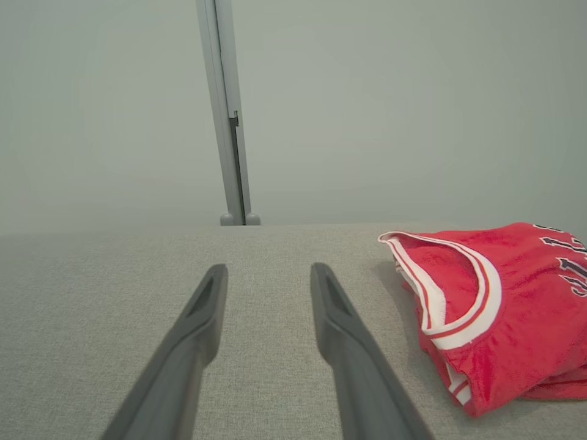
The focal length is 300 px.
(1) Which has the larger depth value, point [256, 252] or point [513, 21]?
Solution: Between point [256, 252] and point [513, 21], the one lying at greater depth is point [513, 21].
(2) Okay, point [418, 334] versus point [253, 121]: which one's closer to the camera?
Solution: For point [418, 334] versus point [253, 121], closer to the camera is point [418, 334].
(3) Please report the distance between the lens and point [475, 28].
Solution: Point [475, 28] sits 26.0 inches from the camera.
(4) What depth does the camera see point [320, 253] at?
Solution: From the lens, point [320, 253] is about 16.5 inches away.
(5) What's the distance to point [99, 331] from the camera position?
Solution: Measured from the camera, point [99, 331] is 11.1 inches away.
